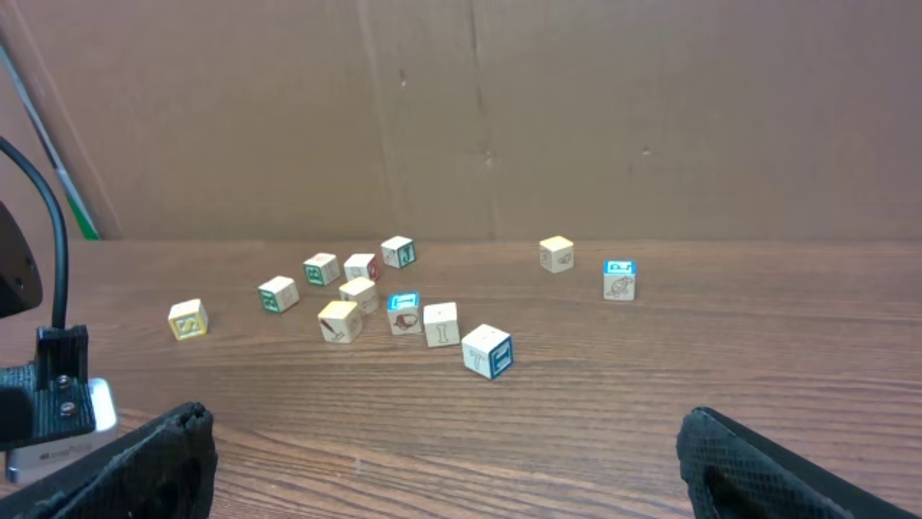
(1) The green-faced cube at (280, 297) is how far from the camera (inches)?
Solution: Approx. 21.1 in.
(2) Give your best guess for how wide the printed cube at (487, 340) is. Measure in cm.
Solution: Approx. 4.1 cm.
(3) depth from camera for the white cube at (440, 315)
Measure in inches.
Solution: Approx. 17.2 in.
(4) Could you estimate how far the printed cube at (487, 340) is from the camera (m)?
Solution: Approx. 0.390 m.
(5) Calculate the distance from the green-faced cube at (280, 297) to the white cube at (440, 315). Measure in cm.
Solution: Approx. 21.2 cm.
